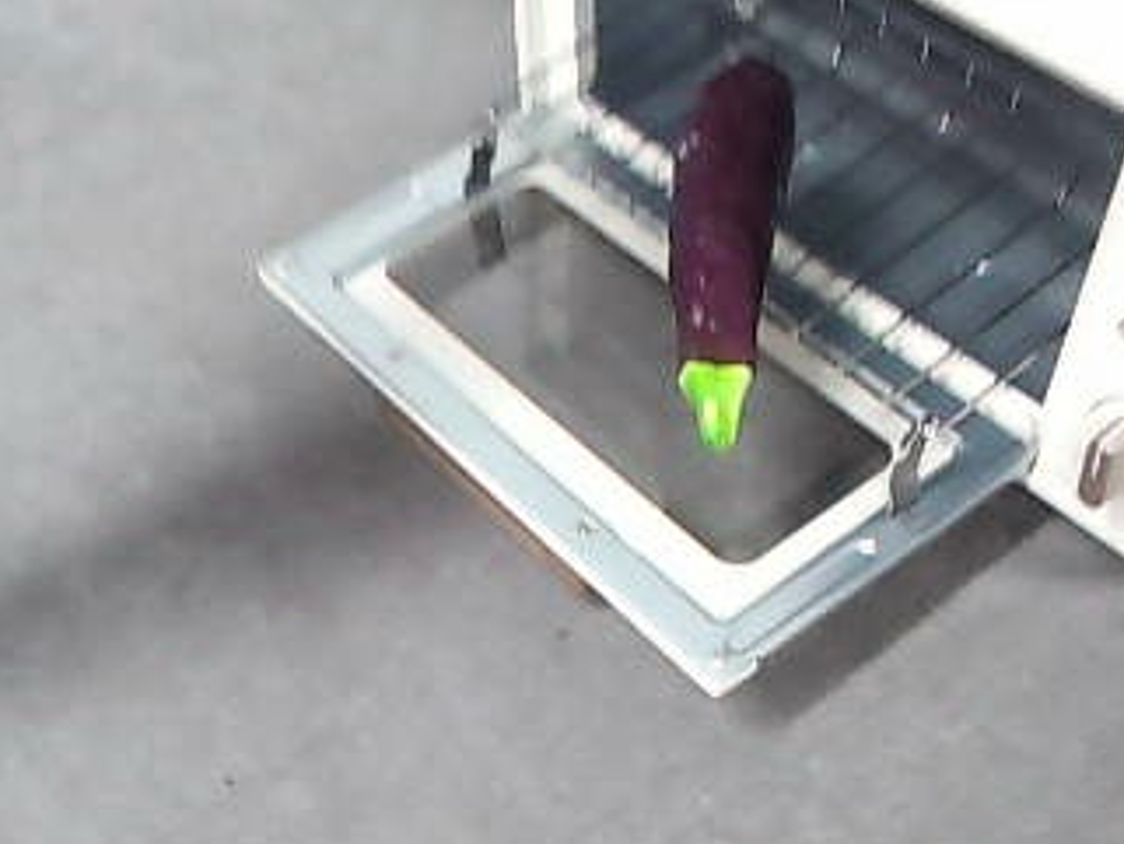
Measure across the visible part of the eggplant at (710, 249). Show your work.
True size ≈ 3.5 cm
Opposite edges: (671, 243), (768, 259)
Size in pixels = √((768 - 671)² + (259 - 243)²) = 98 px
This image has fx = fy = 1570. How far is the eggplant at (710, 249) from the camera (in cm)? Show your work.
Depth = focal length × true size / size in pixels = 1570 × 3.5 / 98 = 56.1 cm
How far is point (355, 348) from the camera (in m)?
0.660
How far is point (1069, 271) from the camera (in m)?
0.651
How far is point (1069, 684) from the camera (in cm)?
57.9
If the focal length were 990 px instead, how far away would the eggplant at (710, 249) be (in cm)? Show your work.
Depth = focal length × true size / size in pixels = 990 × 3.5 / 98 = 35.4 cm
